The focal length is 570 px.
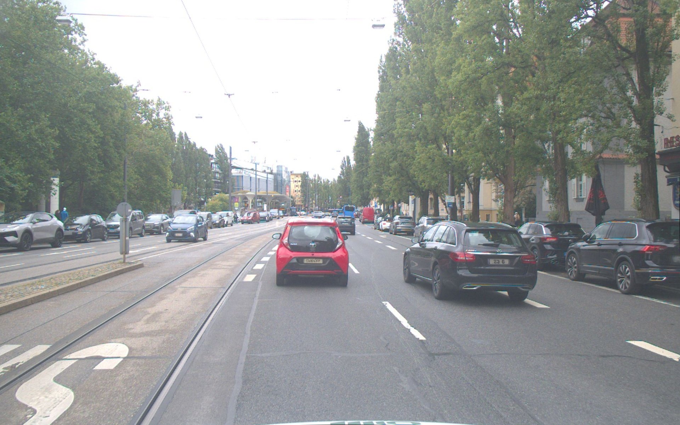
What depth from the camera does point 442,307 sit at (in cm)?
995

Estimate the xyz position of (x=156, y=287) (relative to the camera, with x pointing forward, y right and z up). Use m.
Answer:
(12.25, -4.06, -1.60)

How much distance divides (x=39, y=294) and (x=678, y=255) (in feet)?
41.0

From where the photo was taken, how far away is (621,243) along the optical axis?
13190 mm

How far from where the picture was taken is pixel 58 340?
22.8ft

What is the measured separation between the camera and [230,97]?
20.3m

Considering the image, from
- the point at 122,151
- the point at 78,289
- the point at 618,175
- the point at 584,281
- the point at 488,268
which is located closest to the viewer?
the point at 488,268

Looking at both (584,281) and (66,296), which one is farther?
(584,281)

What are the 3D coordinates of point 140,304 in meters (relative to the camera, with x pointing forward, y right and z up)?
(9.80, -3.52, -1.56)

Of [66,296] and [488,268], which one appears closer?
[488,268]

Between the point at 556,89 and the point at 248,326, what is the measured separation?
19683mm

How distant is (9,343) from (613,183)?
39118 mm

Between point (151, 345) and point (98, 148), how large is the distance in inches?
1999

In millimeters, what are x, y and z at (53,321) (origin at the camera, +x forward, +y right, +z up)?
(8182, -4181, -1537)

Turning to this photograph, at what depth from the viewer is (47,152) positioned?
39865 millimetres

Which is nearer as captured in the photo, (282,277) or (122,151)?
(282,277)

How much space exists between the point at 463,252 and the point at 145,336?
17.5 feet

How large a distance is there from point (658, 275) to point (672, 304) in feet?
2.87

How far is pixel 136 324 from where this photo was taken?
26.0ft

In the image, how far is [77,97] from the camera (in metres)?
49.2

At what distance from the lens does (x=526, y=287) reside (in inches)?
385

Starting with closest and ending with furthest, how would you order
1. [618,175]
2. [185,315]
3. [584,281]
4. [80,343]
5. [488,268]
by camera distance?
1. [80,343]
2. [185,315]
3. [488,268]
4. [584,281]
5. [618,175]

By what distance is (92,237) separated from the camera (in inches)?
1300
